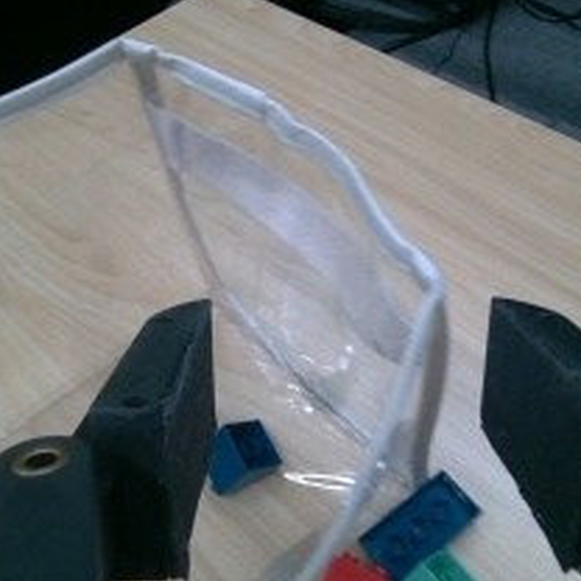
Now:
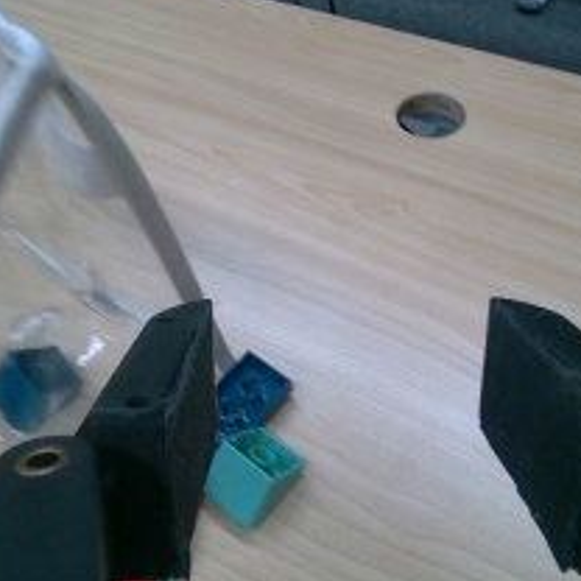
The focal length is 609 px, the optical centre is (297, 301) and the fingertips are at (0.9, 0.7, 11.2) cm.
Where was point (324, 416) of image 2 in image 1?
[505, 550]
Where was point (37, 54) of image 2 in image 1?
[439, 285]
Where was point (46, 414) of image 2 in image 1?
[247, 487]
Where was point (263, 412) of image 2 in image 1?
[447, 532]
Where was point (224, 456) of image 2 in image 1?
[422, 580]
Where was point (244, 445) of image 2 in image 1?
[437, 568]
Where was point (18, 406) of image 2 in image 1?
[229, 478]
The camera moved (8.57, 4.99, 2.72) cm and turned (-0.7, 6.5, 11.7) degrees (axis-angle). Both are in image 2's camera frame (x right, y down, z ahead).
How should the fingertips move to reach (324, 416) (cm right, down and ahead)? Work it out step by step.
Same point in image 1: (505, 550)
Lens distortion: small
Corrected for the turn = (505, 550) rotated by (0.7, -6.5, -11.7) degrees = (473, 494)
Parallax in x = 473 - 324 = 149 px
Pixels from centre = 473 - 297 = 176 px
Depth = (focal length * move right - pixels from centre * move ahead) / parallax = (609 * 8.57 - 176 * 2.72) / 149 = (5219.13 - 478.72) / 149 = 4740.41 / 149 = 31.8 cm
Right of the camera = (x - centre x) * depth / focal length = (324 - 297) * 31.8 / 609 = 1.4 cm
Down from the camera = (y - centre y) * depth / focal length = (416 - 301) * 31.8 / 609 = 6.0 cm
Offset = (right, down, depth) - fingertips = (1.4, 6.0, 31.8) - (0.9, 0.7, 11.2) = (0.5, 5.3, 20.6) cm
Would closing now pinch that exact spot? no
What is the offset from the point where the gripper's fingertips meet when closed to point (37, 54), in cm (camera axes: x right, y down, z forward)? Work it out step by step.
Same point in image 1: (439, 285)
Lens distortion: small
Corrected for the turn = (439, 285) rotated by (0.7, -6.5, -11.7) degrees = (361, 257)
Parallax in x = 361 - 37 = 324 px
Pixels from centre = 361 - 297 = 64 px
Depth = (focal length * move right - pixels from centre * move ahead) / parallax = (609 * 8.57 - 64 * 2.72) / 324 = (5219.13 - 174.08) / 324 = 5045.05 / 324 = 15.6 cm
Right of the camera = (x - centre x) * depth / focal length = (37 - 297) * 15.6 / 609 = -6.7 cm
Down from the camera = (y - centre y) * depth / focal length = (54 - 301) * 15.6 / 609 = -6.3 cm
Offset = (right, down, depth) - fingertips = (-6.7, -6.3, 15.6) - (0.9, 0.7, 11.2) = (-7.6, -7.0, 4.4) cm
Would closing now pinch that exact spot? no
